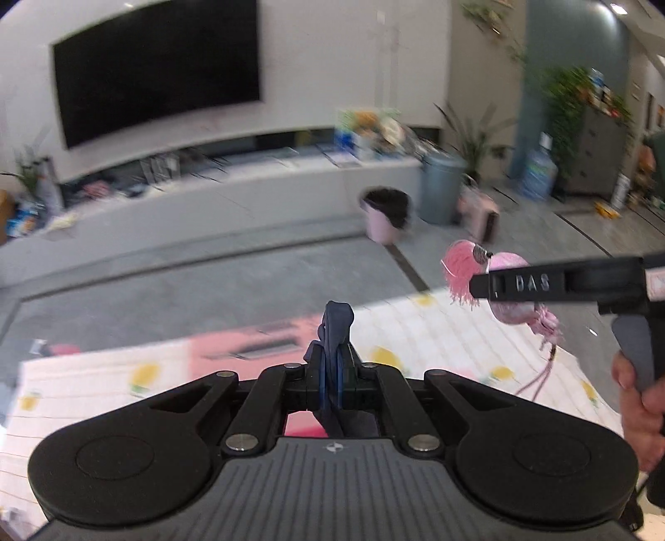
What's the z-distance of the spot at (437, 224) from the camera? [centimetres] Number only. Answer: 172.2
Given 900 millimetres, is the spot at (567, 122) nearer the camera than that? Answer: No.
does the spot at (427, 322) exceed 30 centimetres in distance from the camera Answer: Yes.
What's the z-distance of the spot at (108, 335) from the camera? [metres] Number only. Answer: 1.045
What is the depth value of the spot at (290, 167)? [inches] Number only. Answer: 63.1
